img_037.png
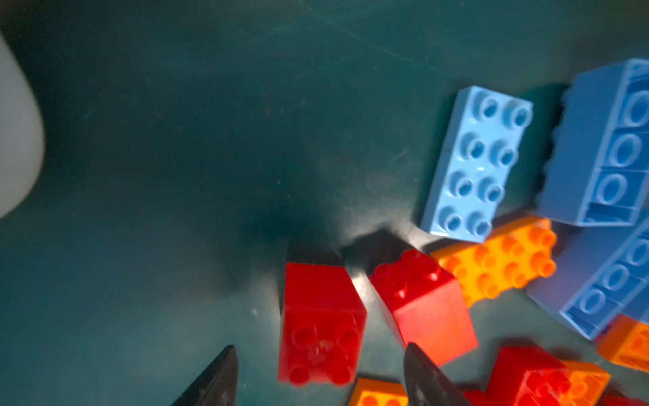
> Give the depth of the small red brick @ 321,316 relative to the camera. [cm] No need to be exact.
It's roughly 9 centimetres from the lens.
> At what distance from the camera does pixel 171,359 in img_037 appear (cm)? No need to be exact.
The depth is 12 centimetres.
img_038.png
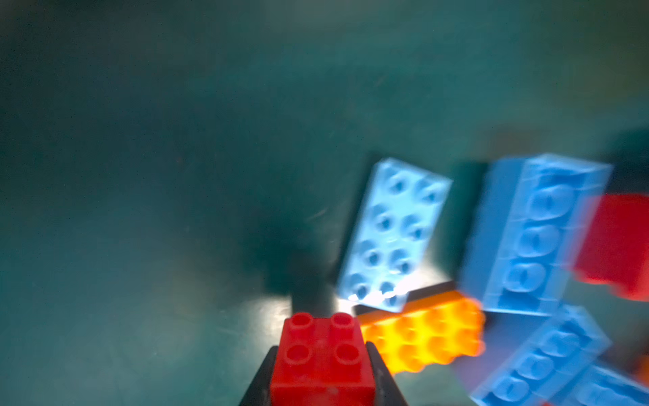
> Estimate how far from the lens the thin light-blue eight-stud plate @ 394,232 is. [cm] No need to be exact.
Its depth is about 10 centimetres.
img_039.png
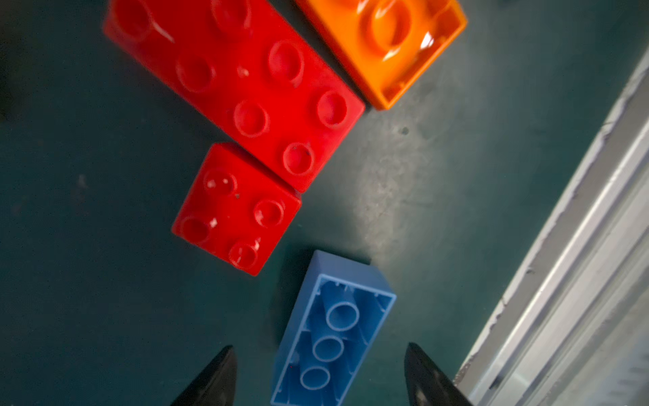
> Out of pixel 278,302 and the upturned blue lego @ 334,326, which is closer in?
Going with the upturned blue lego @ 334,326.
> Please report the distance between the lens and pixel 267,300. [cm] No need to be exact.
I'd say 11 centimetres.
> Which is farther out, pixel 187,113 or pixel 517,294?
Pixel 517,294 lies farther out.
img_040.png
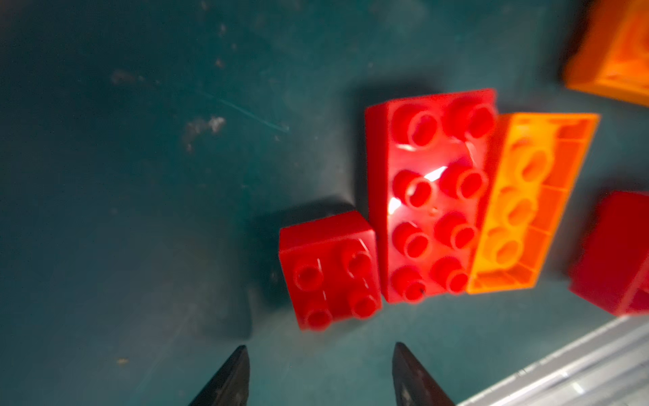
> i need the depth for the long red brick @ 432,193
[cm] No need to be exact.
Looks like 7 centimetres.
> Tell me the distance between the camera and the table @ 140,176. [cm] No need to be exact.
The depth is 8 centimetres.
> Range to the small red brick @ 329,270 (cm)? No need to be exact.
It's about 8 centimetres away.
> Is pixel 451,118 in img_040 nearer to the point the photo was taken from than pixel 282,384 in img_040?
Yep
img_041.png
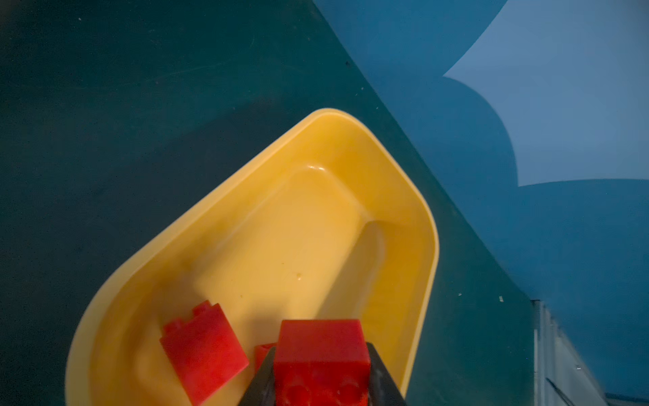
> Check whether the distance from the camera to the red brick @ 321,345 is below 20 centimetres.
Yep
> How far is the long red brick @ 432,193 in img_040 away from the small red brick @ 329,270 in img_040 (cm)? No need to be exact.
Looks like 4 centimetres.
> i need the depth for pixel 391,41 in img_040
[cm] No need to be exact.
Looks like 7 centimetres.
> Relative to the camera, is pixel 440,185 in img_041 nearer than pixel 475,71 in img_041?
Nope
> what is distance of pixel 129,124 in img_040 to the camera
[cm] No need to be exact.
About 7 centimetres from the camera.
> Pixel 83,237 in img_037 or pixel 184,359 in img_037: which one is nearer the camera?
Pixel 83,237 in img_037, by the look of it.
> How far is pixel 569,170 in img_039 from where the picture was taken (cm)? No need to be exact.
10 centimetres.
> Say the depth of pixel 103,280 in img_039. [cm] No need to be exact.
Estimated at 10 centimetres.
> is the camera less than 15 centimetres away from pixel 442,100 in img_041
Nope
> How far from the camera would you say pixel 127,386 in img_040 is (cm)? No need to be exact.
Pixel 127,386 in img_040 sits about 11 centimetres away.
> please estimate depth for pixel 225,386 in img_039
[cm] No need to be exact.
I'd estimate 8 centimetres.
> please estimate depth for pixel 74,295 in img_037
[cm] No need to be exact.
It's roughly 11 centimetres from the lens.
